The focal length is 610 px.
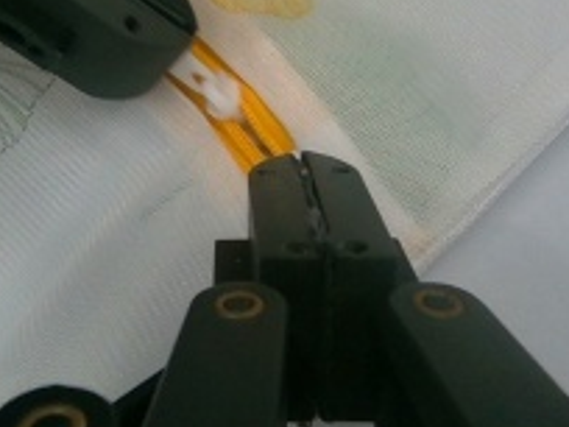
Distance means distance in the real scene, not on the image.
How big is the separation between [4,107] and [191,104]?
1.61 inches

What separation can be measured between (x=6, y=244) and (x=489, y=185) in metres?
0.092

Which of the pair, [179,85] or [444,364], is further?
[179,85]

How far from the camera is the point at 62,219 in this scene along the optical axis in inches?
4.56

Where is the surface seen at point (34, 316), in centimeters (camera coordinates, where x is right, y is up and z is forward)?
(-4.4, -1.8, 10.6)

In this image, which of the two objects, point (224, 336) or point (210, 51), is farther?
point (210, 51)

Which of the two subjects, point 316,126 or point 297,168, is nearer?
point 297,168

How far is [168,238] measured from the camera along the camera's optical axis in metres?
0.107

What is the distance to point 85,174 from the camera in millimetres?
117

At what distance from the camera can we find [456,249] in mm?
105

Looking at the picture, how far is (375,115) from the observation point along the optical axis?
112 millimetres

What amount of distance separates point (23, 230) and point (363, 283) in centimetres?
8.0

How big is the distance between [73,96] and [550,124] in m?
0.091

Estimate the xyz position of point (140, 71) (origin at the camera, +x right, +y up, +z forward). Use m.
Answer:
(-0.025, 0.025, 0.103)

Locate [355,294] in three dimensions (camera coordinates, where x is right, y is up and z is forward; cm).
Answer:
(0.7, -0.8, 6.5)

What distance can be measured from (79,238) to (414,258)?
0.062 metres

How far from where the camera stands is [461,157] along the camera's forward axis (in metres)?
0.109

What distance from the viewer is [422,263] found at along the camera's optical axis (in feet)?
0.345

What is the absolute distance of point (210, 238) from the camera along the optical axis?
0.106m

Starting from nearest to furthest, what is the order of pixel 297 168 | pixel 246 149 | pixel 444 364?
pixel 444 364 < pixel 297 168 < pixel 246 149

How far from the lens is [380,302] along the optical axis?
66 millimetres

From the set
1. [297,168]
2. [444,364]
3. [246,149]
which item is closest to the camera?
[444,364]
